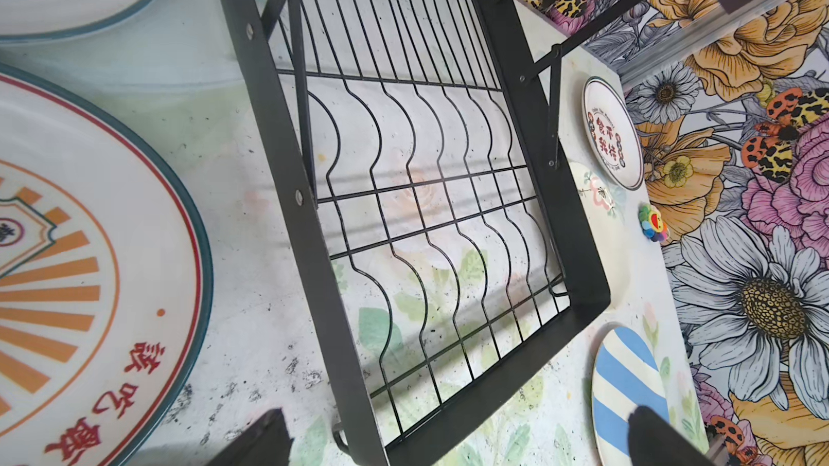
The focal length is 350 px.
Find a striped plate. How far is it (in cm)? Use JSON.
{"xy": [629, 386], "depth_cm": 48.3}
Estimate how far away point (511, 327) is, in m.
0.357
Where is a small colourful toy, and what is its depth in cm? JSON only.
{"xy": [653, 223], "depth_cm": 64.3}
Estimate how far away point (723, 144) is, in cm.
67.9
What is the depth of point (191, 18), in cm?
22.9
